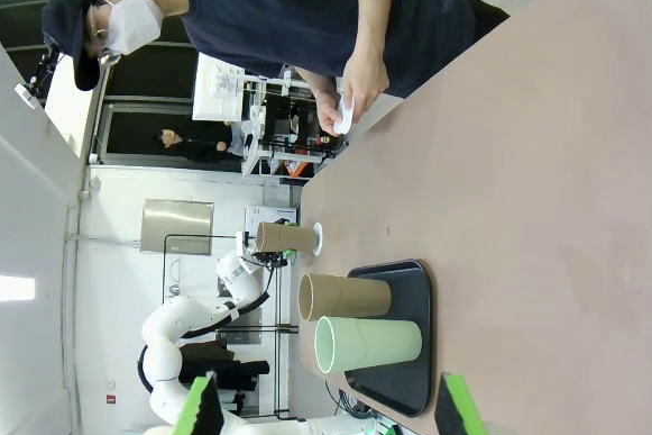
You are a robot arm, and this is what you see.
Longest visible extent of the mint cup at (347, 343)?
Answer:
172 millimeters, roughly.
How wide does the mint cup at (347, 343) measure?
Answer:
73 millimeters or so.
